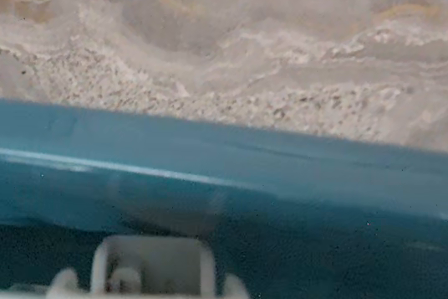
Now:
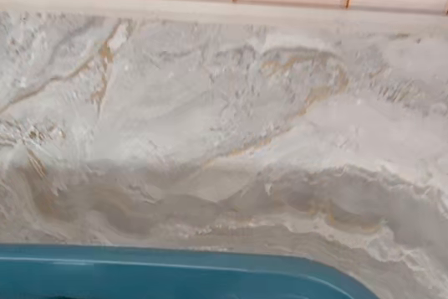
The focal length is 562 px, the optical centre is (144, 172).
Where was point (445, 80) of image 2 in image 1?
out of view
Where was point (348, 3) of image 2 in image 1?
out of view
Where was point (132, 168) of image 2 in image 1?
out of view
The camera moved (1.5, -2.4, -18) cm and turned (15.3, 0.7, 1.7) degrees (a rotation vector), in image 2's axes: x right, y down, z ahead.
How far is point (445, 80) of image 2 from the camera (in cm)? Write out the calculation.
Same point in image 1: out of view, so can't triangulate
Estimated depth ≈ 33.4 cm
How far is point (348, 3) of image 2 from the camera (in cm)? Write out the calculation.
Same point in image 1: out of view, so can't triangulate
Estimated depth ≈ 37.7 cm
